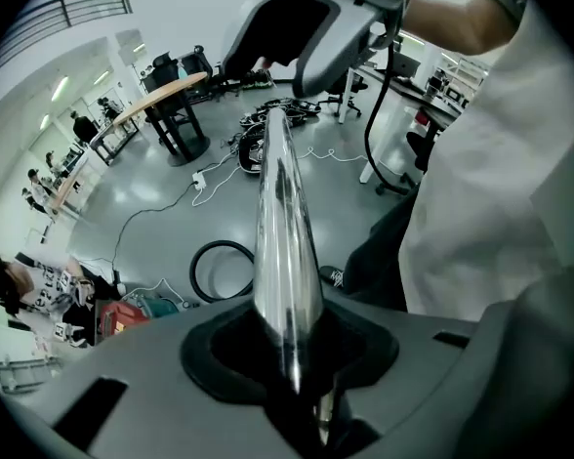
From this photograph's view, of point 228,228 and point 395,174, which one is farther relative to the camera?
point 395,174

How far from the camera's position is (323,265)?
884mm

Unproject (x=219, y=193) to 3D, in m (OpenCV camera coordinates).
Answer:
(-0.564, -0.294, 1.141)

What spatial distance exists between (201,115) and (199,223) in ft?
7.17

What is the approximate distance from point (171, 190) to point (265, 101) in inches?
82.42

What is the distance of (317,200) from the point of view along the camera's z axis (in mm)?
1089

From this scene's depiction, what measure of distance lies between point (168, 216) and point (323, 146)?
5.297 feet

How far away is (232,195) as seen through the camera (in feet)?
3.70

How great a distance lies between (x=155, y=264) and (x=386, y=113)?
378.0cm

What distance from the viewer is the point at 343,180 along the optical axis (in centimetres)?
117.5

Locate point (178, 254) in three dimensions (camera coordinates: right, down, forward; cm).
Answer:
(-79.3, 18.9, 93.1)

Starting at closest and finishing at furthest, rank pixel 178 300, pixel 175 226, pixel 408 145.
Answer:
pixel 178 300 → pixel 175 226 → pixel 408 145

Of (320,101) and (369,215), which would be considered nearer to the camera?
(369,215)

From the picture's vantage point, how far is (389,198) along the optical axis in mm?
1090

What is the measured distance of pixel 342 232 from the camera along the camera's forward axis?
97.4 centimetres

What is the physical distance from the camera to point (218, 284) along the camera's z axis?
850 millimetres

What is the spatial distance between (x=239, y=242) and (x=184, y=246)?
440mm

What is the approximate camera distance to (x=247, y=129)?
4.837 feet

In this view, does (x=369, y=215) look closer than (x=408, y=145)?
Yes

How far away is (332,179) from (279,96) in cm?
219.6

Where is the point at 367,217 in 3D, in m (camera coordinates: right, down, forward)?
(0.600, -0.088, 1.020)

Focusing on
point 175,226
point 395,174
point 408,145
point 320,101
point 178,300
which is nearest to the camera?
point 178,300

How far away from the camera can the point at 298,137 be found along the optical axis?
57.15 inches
